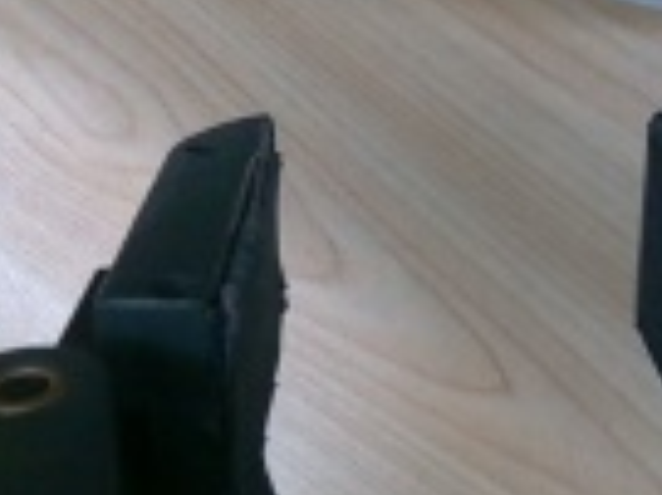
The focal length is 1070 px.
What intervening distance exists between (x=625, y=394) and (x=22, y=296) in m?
0.121

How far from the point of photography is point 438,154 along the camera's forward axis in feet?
0.693

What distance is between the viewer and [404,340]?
0.213m

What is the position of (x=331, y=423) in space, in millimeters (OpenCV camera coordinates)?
(0, 34, 214)

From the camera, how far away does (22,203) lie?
0.220 m

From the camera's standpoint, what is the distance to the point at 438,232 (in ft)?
0.694

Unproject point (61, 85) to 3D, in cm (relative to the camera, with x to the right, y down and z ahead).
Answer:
(-5.5, -3.3, 21.8)

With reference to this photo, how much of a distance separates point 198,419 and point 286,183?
0.459ft

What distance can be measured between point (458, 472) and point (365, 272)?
4.3cm

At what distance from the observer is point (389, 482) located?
21.4cm

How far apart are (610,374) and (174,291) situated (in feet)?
0.491

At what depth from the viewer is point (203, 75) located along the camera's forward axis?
21.5 cm

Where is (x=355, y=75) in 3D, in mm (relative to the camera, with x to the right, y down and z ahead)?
(5, -35, 213)

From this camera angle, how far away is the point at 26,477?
6.4cm

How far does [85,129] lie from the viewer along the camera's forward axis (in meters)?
0.218

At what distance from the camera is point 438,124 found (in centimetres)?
21.1
